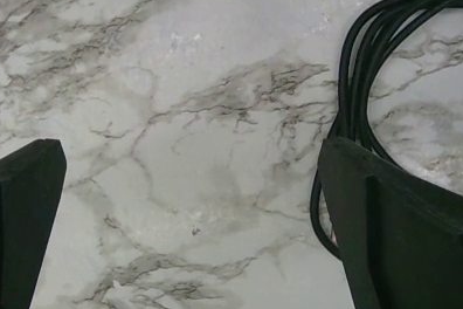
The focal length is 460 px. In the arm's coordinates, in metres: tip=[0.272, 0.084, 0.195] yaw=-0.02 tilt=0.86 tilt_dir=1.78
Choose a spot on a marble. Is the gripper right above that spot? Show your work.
Marble: pixel (147, 7)
Going straight down, the gripper lands at: (266, 106)
Error right in the image ≈ -0.087 m
Error up in the image ≈ 0.072 m
Image right, in the arm's axes = (cos(yaw), sin(yaw)) = (cos(-0.02), sin(-0.02)) = (1.000, -0.020)
Image up, in the arm's axes = (-sin(yaw), cos(yaw)) = (0.020, 1.000)
Move = error right × image right + error up × image up = -0.087 × (1.000, -0.020) + 0.072 × (0.020, 1.000) = (-0.086, 0.074) m
New position = tip + move = (0.272, 0.084) + (-0.086, 0.074) = (0.186, 0.158) m
Length of the move = √((-0.086)² + 0.074²) = 0.113 m
Lined up (within 0.02 m)? 0.113 ≥ 0.02, so no
